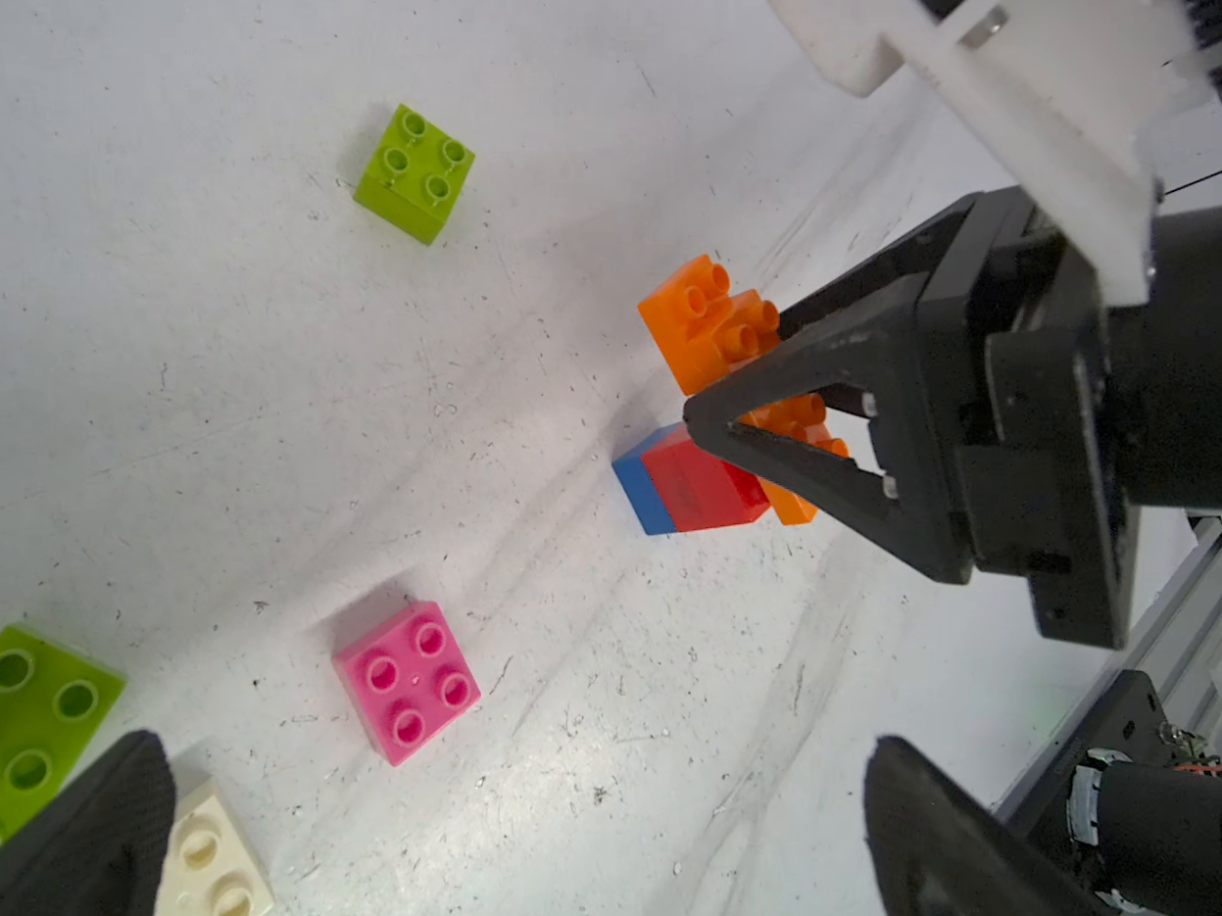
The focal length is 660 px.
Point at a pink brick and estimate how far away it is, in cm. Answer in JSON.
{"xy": [406, 681], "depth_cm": 19.1}
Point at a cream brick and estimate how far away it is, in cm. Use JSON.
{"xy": [201, 881], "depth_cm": 16.1}
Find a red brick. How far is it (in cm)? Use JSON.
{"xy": [701, 490], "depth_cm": 22.9}
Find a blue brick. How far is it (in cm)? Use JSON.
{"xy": [633, 486], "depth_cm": 25.6}
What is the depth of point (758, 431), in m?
0.192
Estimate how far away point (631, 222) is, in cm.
29.4
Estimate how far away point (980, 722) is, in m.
0.331
